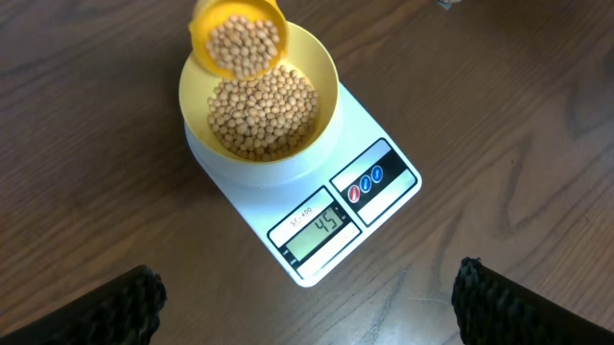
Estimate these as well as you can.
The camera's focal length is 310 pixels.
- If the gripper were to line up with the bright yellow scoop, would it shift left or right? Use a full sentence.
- Horizontally, the bright yellow scoop is offset from the gripper to the left.
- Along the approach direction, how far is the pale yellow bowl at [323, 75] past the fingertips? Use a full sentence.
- Projected onto the approach axis, the distance from the fingertips to the pale yellow bowl comes to 19.1 centimeters.
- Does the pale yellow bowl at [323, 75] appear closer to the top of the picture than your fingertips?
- Yes.
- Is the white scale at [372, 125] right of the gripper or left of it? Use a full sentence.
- To center on the white scale, the arm must translate right.
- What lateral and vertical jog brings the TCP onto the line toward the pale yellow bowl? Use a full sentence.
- The gripper is lined up with the pale yellow bowl once it moves 1.2 centimeters right and 3.2 centimeters up.
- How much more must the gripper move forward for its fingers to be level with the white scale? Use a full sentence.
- The approach-axis offset between the TCP and the white scale is 21.7 centimeters.
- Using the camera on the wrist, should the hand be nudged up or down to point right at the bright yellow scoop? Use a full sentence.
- Seen from the hand camera, aiming at the bright yellow scoop calls for a shift up.
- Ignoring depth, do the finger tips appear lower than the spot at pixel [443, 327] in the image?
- No.
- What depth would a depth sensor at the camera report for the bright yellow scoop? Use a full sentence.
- Seen from the camera, the bright yellow scoop lies at a depth of 24.2 centimeters.
